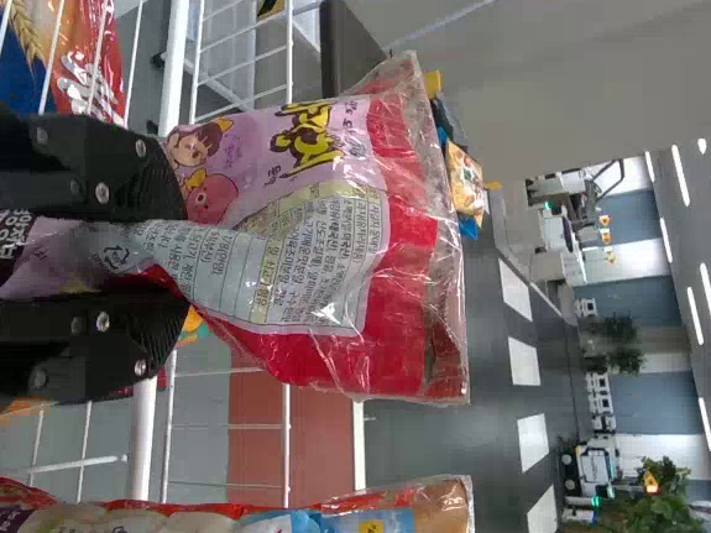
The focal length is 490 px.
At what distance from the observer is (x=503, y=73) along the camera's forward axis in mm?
1441

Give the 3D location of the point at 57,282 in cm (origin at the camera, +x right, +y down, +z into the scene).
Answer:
(-9.2, 0.5, 14.8)

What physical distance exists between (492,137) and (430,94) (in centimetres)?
37.7

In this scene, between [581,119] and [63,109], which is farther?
[581,119]

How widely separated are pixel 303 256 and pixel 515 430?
219.83 inches

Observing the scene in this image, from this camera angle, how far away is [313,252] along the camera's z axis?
0.505 feet

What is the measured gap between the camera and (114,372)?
0.448 feet

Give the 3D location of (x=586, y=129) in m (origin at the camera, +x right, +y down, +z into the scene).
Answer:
(0.771, -0.460, 1.612)

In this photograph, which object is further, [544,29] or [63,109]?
[544,29]

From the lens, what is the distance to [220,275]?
144 mm

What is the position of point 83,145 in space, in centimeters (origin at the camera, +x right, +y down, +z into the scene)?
(-6.9, -3.1, 12.1)

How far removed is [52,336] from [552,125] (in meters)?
1.738

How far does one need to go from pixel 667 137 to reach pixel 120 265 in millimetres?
1877

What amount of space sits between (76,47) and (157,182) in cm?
19.2

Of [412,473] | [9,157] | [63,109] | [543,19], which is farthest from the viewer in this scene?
[412,473]

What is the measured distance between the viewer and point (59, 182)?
115mm

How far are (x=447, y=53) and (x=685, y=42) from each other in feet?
2.047

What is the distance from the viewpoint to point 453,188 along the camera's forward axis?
1.245 metres

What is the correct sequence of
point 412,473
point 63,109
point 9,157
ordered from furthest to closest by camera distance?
point 412,473 > point 63,109 > point 9,157

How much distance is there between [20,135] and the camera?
107 millimetres

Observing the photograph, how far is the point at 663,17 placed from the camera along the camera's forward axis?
1.211m

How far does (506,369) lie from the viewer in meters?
5.321

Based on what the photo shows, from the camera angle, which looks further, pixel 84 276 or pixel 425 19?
pixel 425 19
